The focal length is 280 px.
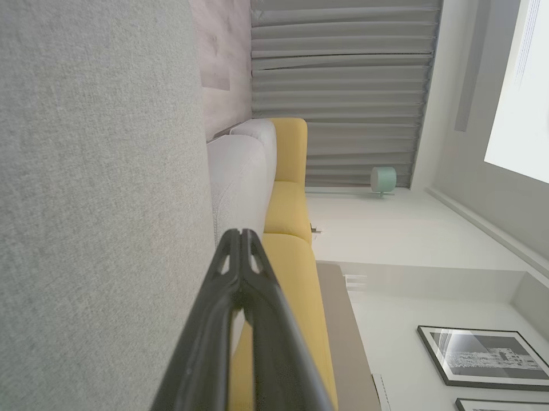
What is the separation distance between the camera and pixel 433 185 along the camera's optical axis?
3.772 meters

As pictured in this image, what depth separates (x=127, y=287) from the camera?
0.581 feet

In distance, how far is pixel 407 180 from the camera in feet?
12.756

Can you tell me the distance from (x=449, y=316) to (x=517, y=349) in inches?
14.96

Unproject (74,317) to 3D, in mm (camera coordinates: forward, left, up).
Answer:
(131, 105, -59)

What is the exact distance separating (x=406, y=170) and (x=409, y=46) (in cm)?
143.4

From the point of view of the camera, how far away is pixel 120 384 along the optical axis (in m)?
0.169

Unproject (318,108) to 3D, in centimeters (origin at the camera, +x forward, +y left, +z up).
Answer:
(356.8, -53.1, 118.7)

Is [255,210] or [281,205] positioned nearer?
[255,210]

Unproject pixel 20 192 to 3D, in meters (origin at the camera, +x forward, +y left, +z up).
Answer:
(0.103, 0.106, 0.006)

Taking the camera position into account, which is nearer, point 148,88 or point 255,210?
point 148,88

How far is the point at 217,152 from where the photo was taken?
1068mm

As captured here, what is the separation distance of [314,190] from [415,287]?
1.926m

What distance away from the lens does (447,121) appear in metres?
3.537

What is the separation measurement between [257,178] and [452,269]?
5.497ft

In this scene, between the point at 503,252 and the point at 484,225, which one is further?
the point at 484,225

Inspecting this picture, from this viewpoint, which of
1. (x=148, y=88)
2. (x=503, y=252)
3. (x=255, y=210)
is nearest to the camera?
(x=148, y=88)

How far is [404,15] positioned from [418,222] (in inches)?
89.18

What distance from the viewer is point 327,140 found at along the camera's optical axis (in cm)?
370.1

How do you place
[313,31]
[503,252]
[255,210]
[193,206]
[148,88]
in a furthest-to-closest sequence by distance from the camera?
1. [313,31]
2. [503,252]
3. [255,210]
4. [193,206]
5. [148,88]

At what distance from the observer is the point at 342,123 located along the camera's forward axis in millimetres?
3623

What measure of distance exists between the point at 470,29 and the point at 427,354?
3348 millimetres

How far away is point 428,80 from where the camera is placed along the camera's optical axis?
343.2cm
